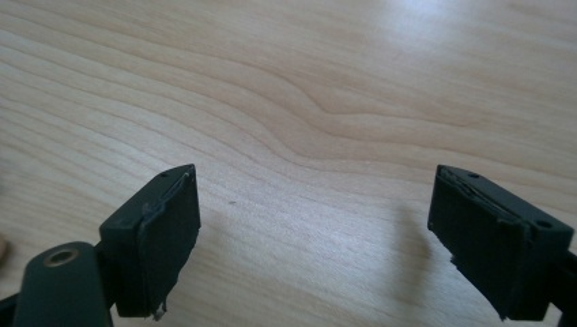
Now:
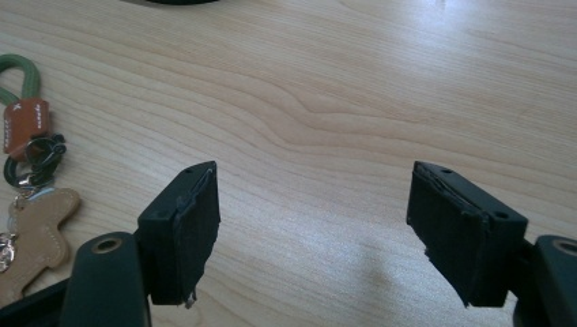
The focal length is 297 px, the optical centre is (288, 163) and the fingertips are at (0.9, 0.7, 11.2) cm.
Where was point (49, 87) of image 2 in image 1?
out of view
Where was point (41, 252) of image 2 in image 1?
out of view
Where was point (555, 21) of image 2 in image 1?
out of view
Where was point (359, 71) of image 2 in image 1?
[385, 57]
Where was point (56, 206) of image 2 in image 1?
out of view
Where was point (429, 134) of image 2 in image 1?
[481, 141]
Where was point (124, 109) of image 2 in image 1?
[75, 109]
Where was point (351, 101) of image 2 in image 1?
[378, 97]
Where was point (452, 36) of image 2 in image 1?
[493, 12]
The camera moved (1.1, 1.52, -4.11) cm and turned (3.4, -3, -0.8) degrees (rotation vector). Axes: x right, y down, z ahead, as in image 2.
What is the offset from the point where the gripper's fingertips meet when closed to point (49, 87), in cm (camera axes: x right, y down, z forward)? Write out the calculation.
Match in image 1: out of view, so can't triangulate
Depth by eye ≈ 19.5 cm
Right of the camera = (x - centre x) · depth / focal length = (49 - 288) · 19.5 / 297 = -15.7 cm
Down from the camera = (y - centre y) · depth / focal length = (87 - 163) · 19.5 / 297 = -5.0 cm
Offset = (right, down, depth) - fingertips = (-15.7, -5.0, 19.5) - (0.9, 0.7, 11.2) = (-16.6, -5.7, 8.3) cm
Would the fingertips close on that exact spot? no
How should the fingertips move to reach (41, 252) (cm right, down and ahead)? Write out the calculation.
Match in image 1: out of view, so can't triangulate
Depth by eye ≈ 13.2 cm
Right of the camera = (x - centre x) · depth / focal length = (41 - 288) · 13.2 / 297 = -11.0 cm
Down from the camera = (y - centre y) · depth / focal length = (252 - 163) · 13.2 / 297 = 4.0 cm
Offset = (right, down, depth) - fingertips = (-11.0, 4.0, 13.2) - (0.9, 0.7, 11.2) = (-11.9, 3.3, 2.0) cm
Would the fingertips close on that exact spot? no
